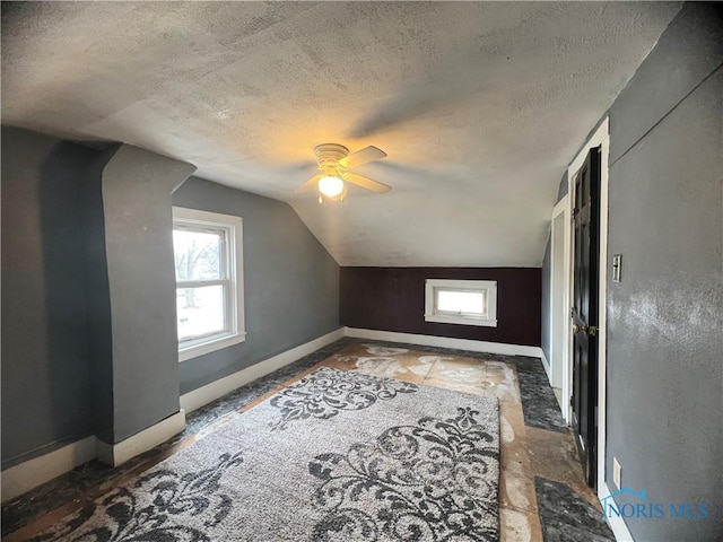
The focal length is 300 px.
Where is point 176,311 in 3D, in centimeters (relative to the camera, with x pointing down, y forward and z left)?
(33, 250, 154)

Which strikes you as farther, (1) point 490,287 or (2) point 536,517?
(1) point 490,287

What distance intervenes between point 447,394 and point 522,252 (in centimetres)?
218

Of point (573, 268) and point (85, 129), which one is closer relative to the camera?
point (85, 129)

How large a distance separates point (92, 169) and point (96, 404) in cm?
165

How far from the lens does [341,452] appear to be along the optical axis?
84.0 inches

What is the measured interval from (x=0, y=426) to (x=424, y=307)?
447 cm

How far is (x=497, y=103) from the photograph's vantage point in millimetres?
1493

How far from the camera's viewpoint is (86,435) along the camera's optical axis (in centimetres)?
212

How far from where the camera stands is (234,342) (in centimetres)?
324

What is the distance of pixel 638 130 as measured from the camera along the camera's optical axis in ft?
4.06

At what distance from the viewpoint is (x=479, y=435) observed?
2.34 meters

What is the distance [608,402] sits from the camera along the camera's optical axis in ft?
5.09

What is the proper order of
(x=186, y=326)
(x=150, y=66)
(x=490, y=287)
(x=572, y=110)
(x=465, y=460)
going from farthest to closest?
(x=490, y=287) > (x=186, y=326) > (x=465, y=460) > (x=572, y=110) > (x=150, y=66)

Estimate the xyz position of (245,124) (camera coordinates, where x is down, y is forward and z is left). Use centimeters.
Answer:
(-85, 175, 68)

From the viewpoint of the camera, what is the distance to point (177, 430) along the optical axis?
2439 mm

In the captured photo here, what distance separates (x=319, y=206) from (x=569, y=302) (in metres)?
2.86

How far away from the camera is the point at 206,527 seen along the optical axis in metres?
1.55

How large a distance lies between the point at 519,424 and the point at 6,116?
4.03 meters

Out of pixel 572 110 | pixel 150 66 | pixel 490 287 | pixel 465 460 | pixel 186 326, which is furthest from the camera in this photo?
pixel 490 287

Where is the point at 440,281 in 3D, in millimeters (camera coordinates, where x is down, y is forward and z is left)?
(172, 4812, -1261)

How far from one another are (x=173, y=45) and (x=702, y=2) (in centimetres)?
169

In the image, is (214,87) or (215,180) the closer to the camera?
(214,87)
